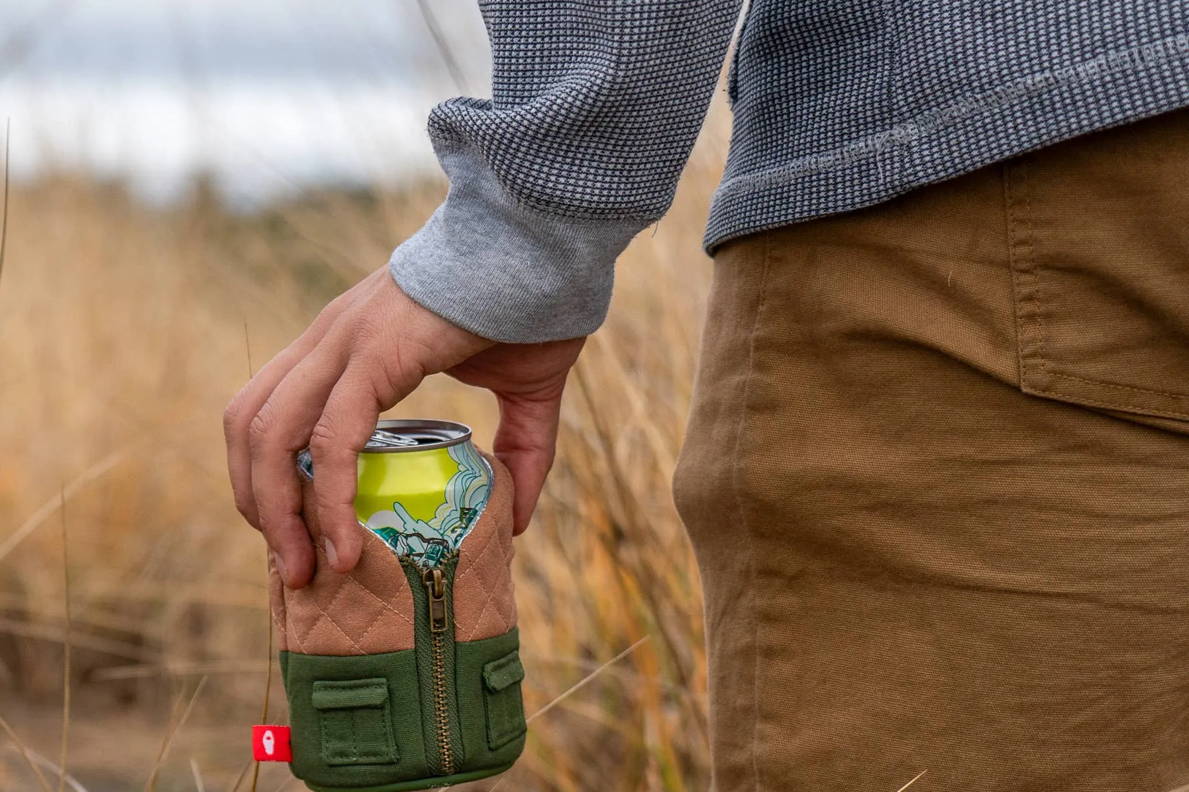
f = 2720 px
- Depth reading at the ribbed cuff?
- roughly 877 mm
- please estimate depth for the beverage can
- roughly 915 mm
